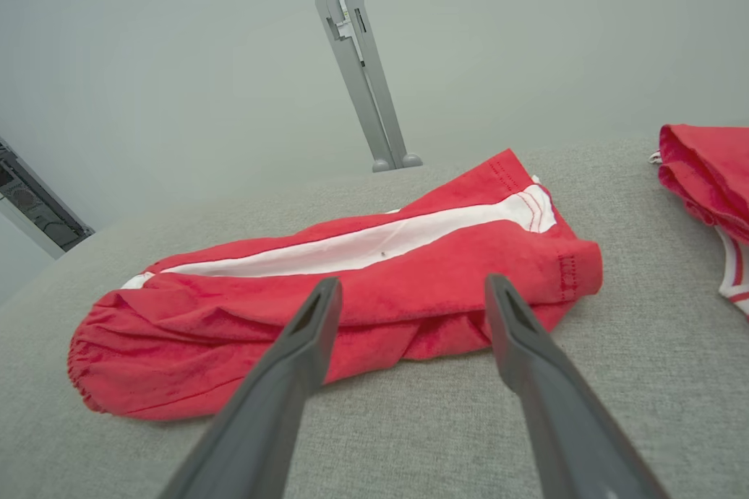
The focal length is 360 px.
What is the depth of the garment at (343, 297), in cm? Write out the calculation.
Physical size ≈ 30.9 cm
Edge pixels: (73, 382), (568, 227)
Size in pixels = sqrt((568 - 73)^2 + (382 - 227)^2) = 519 px
Depth = focal length * physical size / size in pixels = 360 * 30.9 / 519 = 21.4 cm
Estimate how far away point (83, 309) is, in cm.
36.5
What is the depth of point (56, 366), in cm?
30.5
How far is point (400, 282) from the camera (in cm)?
19.6
